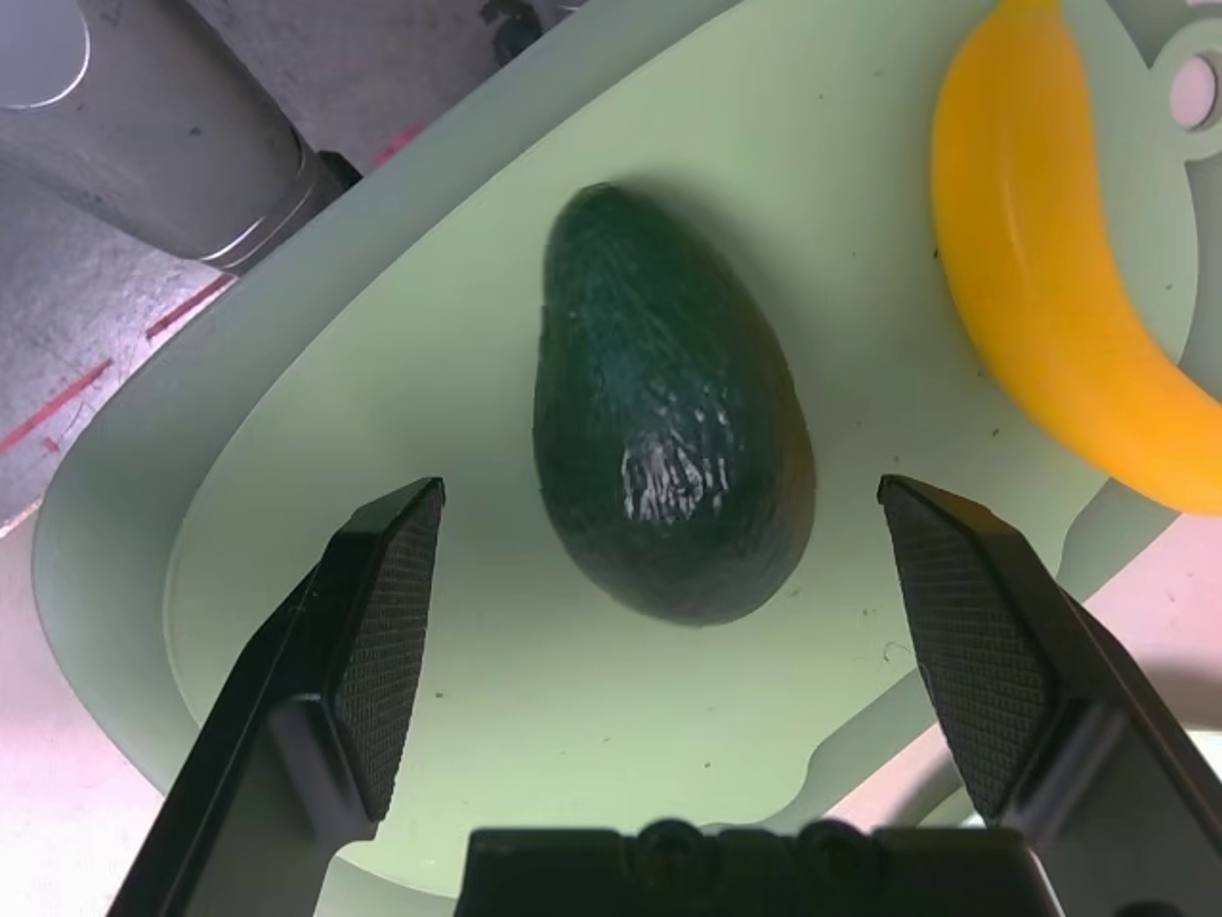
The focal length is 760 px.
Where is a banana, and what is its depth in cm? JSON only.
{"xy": [1054, 325], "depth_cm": 18.2}
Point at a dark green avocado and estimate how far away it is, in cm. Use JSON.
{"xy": [673, 444], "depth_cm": 14.5}
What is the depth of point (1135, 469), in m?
0.194
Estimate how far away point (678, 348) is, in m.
0.145
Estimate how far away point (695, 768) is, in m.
0.221
